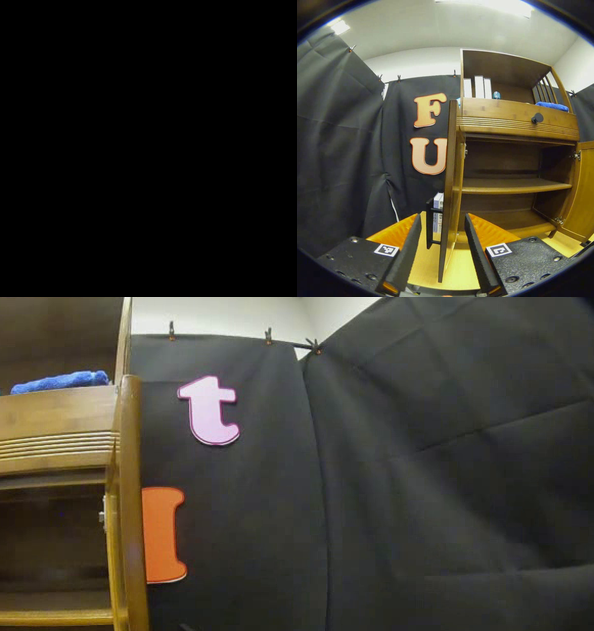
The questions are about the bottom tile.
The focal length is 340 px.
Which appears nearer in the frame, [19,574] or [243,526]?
[19,574]

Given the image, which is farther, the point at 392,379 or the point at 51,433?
the point at 392,379

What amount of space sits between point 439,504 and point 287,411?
25.79 inches

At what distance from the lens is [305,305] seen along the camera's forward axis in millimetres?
2389

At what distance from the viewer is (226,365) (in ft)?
3.931

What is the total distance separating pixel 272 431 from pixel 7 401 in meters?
0.870

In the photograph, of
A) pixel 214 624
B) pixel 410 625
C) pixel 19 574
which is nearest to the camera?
pixel 19 574

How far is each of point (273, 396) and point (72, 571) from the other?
3.119ft

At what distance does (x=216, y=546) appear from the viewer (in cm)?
93.7

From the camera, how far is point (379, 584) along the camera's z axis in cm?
87.4

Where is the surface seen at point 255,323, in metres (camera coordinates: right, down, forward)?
(-0.179, -1.020, 1.911)

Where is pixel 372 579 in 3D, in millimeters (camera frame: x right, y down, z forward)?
(240, 364, 898)

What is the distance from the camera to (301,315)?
90.53 inches

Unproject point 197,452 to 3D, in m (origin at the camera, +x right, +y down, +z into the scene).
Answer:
(-0.315, -0.046, 1.014)

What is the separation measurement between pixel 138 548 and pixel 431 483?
32.29 inches

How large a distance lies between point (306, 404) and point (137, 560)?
115.2 cm

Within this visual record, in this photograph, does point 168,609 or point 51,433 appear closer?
point 51,433

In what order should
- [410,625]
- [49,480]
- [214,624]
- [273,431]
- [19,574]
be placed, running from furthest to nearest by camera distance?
[273,431] → [214,624] → [410,625] → [19,574] → [49,480]

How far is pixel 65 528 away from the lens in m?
0.613

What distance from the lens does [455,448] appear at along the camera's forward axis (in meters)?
0.798

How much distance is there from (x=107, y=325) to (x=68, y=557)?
687mm

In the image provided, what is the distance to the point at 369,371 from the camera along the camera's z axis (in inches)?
42.05

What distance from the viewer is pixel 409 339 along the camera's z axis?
94.5 centimetres
